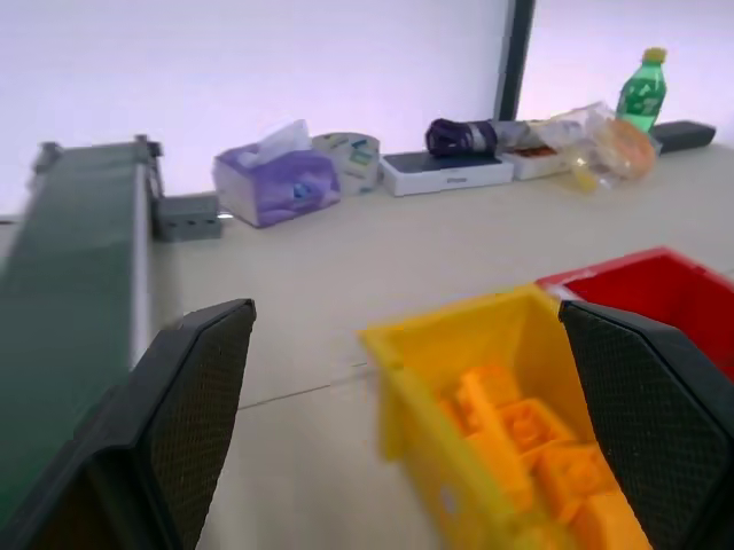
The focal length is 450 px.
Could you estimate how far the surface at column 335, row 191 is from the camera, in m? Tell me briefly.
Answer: In camera coordinates, the surface at column 335, row 191 has a depth of 0.566m.
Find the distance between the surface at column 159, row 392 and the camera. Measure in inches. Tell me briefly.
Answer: The surface at column 159, row 392 has a depth from the camera of 2.5in.
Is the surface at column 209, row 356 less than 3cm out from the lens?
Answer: nope
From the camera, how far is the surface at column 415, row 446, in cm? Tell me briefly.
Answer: From the lens, the surface at column 415, row 446 is about 23.3cm away.
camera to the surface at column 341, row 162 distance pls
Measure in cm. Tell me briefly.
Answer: The camera sees the surface at column 341, row 162 at a depth of 57.9cm.
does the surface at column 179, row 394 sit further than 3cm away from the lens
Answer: yep
